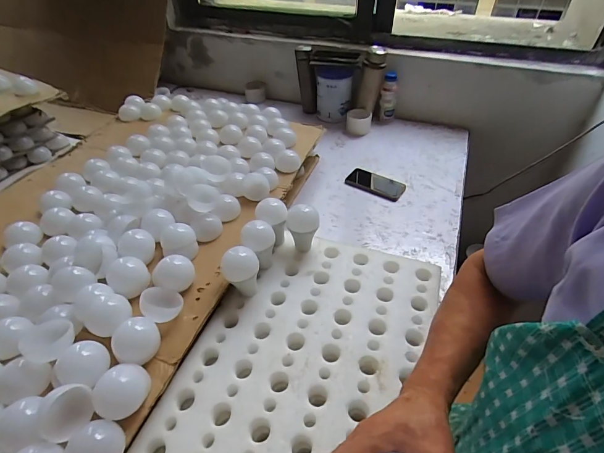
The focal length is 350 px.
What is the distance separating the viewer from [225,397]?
51.2 centimetres

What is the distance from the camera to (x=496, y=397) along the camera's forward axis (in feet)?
0.94

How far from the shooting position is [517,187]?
1.24 meters

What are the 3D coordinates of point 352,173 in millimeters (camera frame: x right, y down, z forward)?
(153, -163, 1055)

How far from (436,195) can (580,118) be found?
1.998 ft

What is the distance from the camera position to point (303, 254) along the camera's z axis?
0.72 meters

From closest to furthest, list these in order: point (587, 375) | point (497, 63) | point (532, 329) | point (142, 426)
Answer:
point (587, 375) → point (532, 329) → point (142, 426) → point (497, 63)

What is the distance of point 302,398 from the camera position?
1.657 feet

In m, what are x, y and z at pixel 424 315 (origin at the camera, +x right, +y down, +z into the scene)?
(0.215, 0.155, 0.608)

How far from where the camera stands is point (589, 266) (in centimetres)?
23.6

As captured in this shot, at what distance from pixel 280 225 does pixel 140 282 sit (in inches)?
10.83

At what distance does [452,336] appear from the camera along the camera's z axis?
1.251 feet

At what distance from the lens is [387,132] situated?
125.3 cm

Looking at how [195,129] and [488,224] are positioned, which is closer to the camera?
[195,129]

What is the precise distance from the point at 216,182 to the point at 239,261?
282 mm

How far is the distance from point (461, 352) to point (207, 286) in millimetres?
435

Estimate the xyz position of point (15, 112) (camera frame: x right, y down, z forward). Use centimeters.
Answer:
(-87.8, -35.2, 106.4)

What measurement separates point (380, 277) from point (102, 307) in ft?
1.58

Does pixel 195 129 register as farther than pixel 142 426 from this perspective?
Yes

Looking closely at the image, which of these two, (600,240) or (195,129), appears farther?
(195,129)

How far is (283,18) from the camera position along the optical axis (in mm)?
1368

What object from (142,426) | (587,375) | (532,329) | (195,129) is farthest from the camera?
(195,129)

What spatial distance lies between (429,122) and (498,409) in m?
1.17
